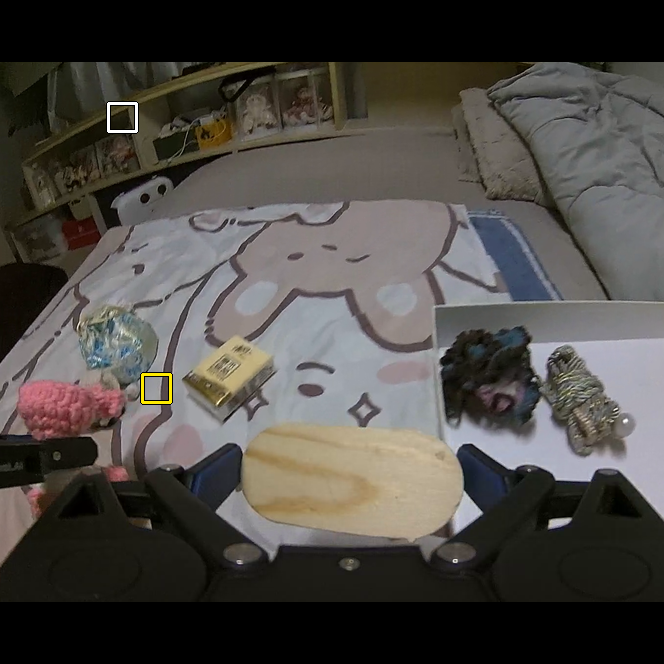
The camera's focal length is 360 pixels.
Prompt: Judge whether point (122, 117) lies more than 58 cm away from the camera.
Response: Yes

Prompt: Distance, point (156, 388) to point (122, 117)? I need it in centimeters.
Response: 140.0

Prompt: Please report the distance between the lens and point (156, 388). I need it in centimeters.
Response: 34.8

